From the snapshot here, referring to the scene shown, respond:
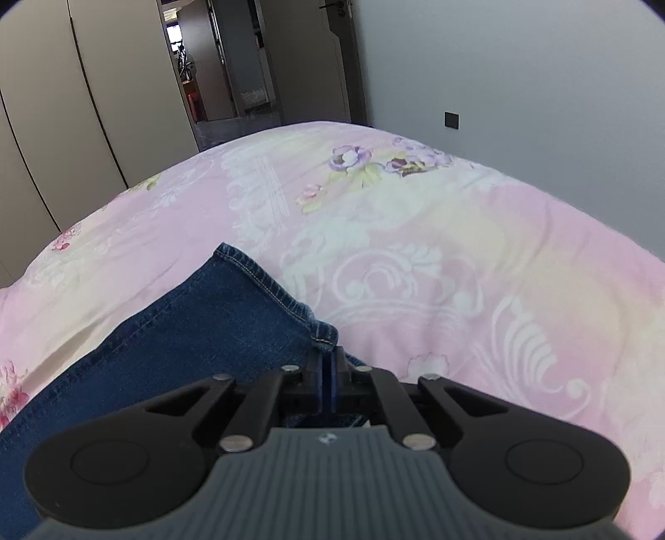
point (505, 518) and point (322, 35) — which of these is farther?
point (322, 35)

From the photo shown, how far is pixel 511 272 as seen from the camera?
0.225 metres

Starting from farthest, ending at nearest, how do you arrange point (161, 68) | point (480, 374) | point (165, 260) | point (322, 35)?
point (322, 35) > point (161, 68) > point (165, 260) > point (480, 374)

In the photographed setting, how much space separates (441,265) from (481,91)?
4.619 ft

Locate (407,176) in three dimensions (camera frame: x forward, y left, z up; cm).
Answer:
(34.7, -9.1, 12.2)

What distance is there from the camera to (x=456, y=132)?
142.7cm

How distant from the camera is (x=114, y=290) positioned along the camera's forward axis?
262 mm

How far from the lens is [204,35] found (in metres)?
2.773

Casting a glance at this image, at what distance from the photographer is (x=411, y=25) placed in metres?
1.151

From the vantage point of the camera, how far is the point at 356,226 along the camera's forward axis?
290 mm

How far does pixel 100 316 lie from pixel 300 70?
6.840ft

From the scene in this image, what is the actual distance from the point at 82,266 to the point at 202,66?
4.118 meters

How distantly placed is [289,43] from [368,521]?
2.296 m

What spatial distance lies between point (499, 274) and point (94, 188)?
1.583m

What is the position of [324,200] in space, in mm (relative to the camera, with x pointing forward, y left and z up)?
(330, 6, 86)

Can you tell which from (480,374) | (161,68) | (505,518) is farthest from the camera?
(161,68)

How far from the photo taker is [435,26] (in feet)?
3.506

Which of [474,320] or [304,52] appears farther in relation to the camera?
[304,52]

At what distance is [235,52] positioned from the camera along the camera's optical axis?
301.0 centimetres

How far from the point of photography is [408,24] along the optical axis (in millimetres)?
1158

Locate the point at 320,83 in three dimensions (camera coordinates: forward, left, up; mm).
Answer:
(1726, 64, 1264)

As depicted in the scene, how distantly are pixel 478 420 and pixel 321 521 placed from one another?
4.3cm
